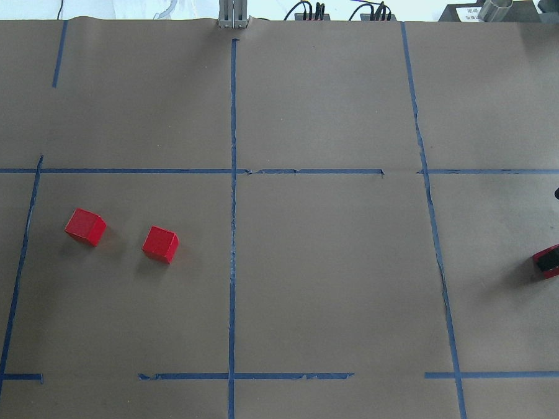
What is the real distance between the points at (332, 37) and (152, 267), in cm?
67.6
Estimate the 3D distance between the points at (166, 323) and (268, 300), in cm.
19.1
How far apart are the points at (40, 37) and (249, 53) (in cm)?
49.3
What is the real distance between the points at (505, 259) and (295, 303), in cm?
41.5
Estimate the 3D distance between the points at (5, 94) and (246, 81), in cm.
53.4
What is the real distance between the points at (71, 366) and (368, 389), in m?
0.519
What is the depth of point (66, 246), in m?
0.833
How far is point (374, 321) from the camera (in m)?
0.791
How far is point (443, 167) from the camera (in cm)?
90.1
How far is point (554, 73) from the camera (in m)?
0.985
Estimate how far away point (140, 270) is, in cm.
82.2
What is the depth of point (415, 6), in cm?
119.6
